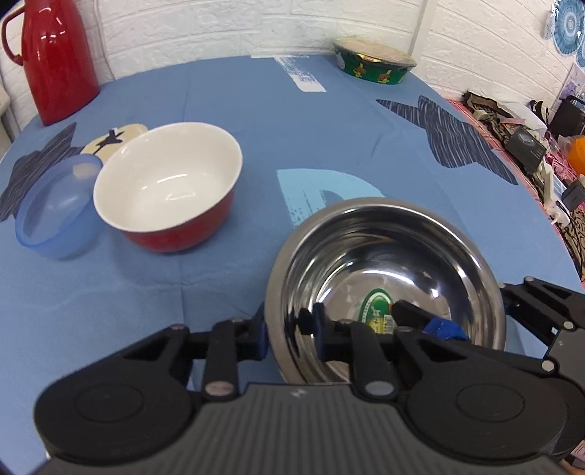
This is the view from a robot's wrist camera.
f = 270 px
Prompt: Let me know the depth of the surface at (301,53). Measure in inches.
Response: About 18in

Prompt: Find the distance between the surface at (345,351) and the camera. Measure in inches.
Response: About 4in

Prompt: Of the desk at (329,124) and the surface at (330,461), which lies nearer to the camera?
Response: The surface at (330,461)

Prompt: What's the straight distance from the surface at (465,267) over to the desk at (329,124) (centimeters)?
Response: About 23cm

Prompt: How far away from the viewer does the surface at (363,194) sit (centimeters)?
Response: About 24cm

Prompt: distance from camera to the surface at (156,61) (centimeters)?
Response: About 39cm

